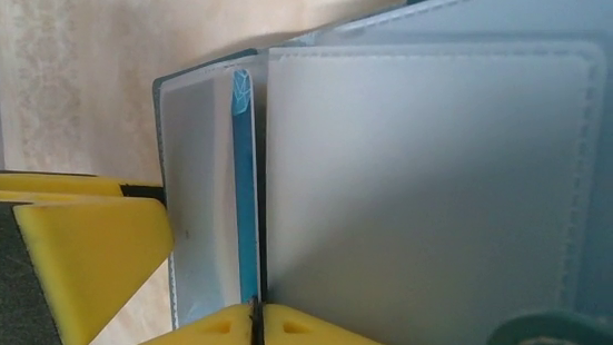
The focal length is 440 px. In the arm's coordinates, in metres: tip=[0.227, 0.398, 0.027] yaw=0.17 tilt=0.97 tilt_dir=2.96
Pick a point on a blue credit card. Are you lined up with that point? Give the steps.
Blue credit card: at (244, 189)
Going straight down, the gripper lands at: (290, 313)
Offset right in the picture: about -0.015 m
Offset up in the picture: about 0.026 m
Picture right, in the arm's axes = (cos(yaw), sin(yaw)) = (cos(0.17), sin(0.17)) = (0.986, 0.169)
Picture up, in the arm's axes = (-sin(yaw), cos(yaw)) = (-0.169, 0.986)
Move = offset right * picture right + offset up * picture up = -0.015 * (0.986, 0.169) + 0.026 * (-0.169, 0.986) = (-0.019, 0.023) m
Goal = tip + move = (0.227, 0.398) + (-0.019, 0.023) = (0.208, 0.421) m
Distance to move = sqrt((-0.019)^2 + 0.023^2) = 0.030 m
Lined up (within 0.02 m)? 0.030 >= 0.02, so no
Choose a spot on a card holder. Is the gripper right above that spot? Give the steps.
Card holder: at (424, 199)
Going straight down, the gripper lands at: (290, 313)
Offset right in the picture: about 0.032 m
Offset up in the picture: about 0.033 m
Picture right, in the arm's axes = (cos(yaw), sin(yaw)) = (cos(0.17), sin(0.17)) = (0.986, 0.169)
Picture up, in the arm's axes = (-sin(yaw), cos(yaw)) = (-0.169, 0.986)
Move = offset right * picture right + offset up * picture up = 0.032 * (0.986, 0.169) + 0.033 * (-0.169, 0.986) = (0.026, 0.038) m
Goal = tip + move = (0.227, 0.398) + (0.026, 0.038) = (0.253, 0.436) m
Distance to move = sqrt(0.026^2 + 0.038^2) = 0.046 m
Lined up (within 0.02 m)? 0.046 >= 0.02, so no
